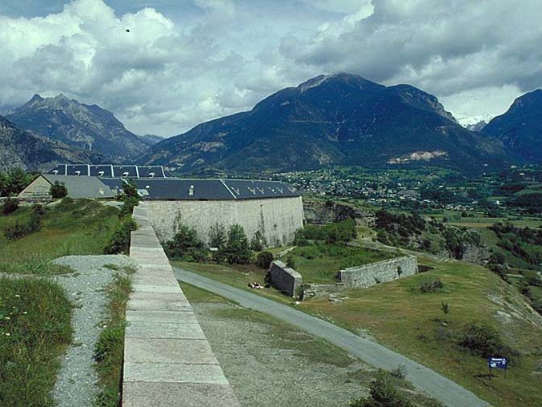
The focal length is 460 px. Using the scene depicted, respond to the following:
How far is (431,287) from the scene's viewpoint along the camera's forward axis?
34.9 meters

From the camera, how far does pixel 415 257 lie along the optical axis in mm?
47417

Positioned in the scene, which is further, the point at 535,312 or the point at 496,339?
the point at 535,312

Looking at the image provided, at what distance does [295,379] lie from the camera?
12.8 metres

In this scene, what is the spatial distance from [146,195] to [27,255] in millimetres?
43194

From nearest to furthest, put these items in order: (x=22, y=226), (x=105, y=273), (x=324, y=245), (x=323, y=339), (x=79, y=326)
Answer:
(x=79, y=326), (x=105, y=273), (x=323, y=339), (x=22, y=226), (x=324, y=245)

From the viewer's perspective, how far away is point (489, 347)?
69.0ft

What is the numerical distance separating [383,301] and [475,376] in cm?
1268

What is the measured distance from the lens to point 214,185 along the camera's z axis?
62.7 metres

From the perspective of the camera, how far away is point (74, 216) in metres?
31.0

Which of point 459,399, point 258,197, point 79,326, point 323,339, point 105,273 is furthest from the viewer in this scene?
point 258,197

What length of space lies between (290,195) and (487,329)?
2208 inches

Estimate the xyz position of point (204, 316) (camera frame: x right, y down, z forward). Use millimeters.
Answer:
(-2706, 4577, 18569)

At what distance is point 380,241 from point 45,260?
57.5m

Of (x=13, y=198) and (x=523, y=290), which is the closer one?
(x=13, y=198)

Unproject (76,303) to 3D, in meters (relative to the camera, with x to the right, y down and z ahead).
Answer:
(-3.78, 1.94, 8.81)

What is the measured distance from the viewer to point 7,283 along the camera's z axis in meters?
8.48

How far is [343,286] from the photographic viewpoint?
118 feet

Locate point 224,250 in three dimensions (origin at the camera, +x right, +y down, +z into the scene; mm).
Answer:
(-4978, 5016, 48907)

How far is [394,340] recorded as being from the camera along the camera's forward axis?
71.7 ft

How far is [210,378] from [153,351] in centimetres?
108

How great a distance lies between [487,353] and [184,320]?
18.3 metres

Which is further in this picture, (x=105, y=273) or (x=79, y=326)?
(x=105, y=273)
